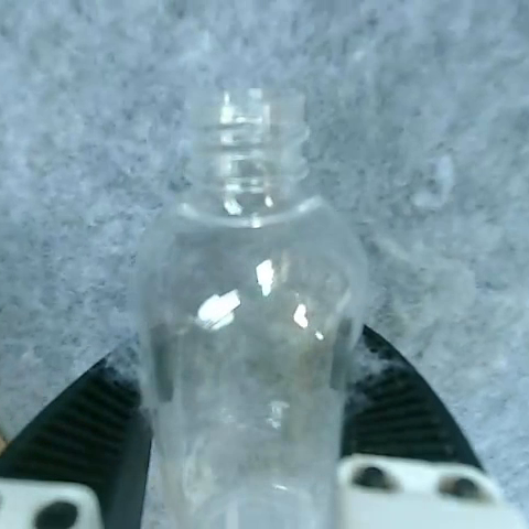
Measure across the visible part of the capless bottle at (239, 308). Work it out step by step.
Real size ≈ 5.4 cm
Edge pixels: (137, 308), (363, 308)
Apparent size = 363 - 137 = 226 px
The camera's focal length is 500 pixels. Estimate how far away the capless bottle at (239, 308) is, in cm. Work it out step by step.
Distance = focal length * real size / apparent size = 500 * 5.4 / 226 = 11.9 cm
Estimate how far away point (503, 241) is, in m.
0.118
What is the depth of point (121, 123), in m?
0.093
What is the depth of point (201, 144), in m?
0.094
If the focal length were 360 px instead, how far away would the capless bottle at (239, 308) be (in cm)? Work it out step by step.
Distance = focal length * real size / apparent size = 360 * 5.4 / 226 = 8.6 cm
